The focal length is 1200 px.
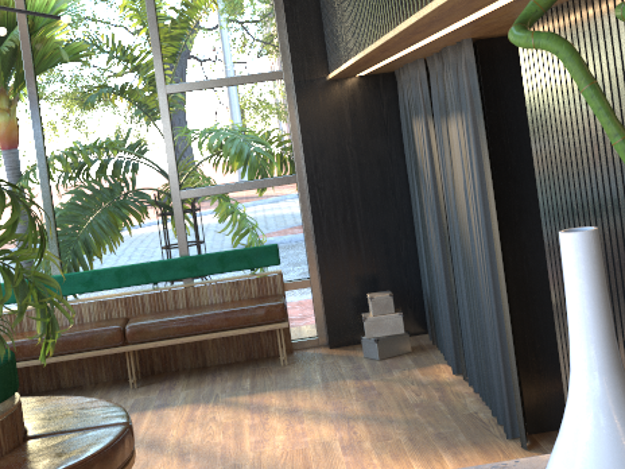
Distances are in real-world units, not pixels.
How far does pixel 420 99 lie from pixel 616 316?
3583mm

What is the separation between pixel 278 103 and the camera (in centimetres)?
924

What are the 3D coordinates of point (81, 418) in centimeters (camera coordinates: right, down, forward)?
(-110, 87, 584)

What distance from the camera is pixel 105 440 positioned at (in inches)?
210

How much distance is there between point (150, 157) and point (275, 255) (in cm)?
123

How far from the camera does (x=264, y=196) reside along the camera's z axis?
930cm

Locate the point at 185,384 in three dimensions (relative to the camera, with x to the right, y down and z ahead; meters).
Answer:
(-0.90, 1.05, 8.64)

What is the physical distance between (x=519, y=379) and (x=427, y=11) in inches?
103

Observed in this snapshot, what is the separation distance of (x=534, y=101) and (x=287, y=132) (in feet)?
14.9

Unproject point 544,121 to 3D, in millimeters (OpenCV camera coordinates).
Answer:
(928, -450, 4729)

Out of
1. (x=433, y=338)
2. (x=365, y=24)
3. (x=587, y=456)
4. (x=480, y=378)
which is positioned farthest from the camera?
(x=433, y=338)

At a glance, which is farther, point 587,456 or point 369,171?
point 369,171

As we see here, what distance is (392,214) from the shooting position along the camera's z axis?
9.13 meters

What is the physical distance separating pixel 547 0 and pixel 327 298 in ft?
26.6

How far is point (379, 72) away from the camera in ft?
28.8

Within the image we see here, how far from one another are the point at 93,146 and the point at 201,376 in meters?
1.95

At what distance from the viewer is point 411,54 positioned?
6.65 metres

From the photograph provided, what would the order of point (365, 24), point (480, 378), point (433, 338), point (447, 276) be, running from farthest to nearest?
point (433, 338) > point (447, 276) > point (480, 378) > point (365, 24)

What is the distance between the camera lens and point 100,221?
30.3 ft

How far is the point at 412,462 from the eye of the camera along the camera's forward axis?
5971 mm

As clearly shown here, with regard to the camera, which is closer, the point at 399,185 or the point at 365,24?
the point at 365,24

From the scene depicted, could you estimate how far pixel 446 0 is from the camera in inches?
138

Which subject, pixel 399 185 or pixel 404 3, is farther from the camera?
pixel 399 185
